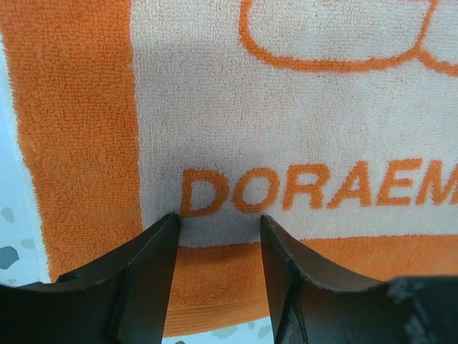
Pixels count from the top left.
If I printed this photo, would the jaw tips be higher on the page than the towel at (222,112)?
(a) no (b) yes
a
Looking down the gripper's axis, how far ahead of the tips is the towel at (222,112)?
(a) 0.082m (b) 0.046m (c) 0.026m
c
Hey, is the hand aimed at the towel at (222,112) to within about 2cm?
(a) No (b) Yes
a
